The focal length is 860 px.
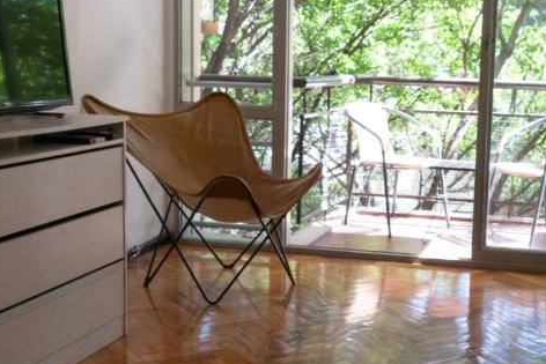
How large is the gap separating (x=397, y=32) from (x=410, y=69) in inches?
12.8

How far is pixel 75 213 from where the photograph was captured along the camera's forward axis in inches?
121

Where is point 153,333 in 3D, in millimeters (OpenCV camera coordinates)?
(-471, 603, 3496)

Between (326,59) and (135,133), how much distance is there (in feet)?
10.6

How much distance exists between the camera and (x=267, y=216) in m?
4.04

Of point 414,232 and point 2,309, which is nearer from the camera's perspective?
point 2,309

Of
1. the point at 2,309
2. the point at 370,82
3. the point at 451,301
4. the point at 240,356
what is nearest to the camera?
the point at 2,309

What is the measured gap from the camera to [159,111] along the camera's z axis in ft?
16.5

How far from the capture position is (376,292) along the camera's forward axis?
4.12 m

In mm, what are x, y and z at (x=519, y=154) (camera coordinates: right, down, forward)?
(1334, -150, 4549)

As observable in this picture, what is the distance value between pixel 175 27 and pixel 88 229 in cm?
214

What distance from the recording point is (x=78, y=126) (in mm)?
3056

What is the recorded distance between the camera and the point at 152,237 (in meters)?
5.01

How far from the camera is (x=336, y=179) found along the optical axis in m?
5.90

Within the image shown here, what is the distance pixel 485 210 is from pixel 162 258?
176 centimetres

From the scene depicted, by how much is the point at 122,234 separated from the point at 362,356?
103 centimetres

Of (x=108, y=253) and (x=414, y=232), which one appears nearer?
(x=108, y=253)

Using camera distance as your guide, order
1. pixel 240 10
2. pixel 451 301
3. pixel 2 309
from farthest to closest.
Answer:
pixel 240 10 > pixel 451 301 > pixel 2 309

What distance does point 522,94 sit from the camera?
4.49 metres

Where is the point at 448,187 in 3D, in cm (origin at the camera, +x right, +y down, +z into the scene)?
(121, 4, 585)

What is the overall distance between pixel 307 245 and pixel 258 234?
625 millimetres

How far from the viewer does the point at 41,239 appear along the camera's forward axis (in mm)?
2887

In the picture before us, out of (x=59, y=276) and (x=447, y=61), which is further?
(x=447, y=61)
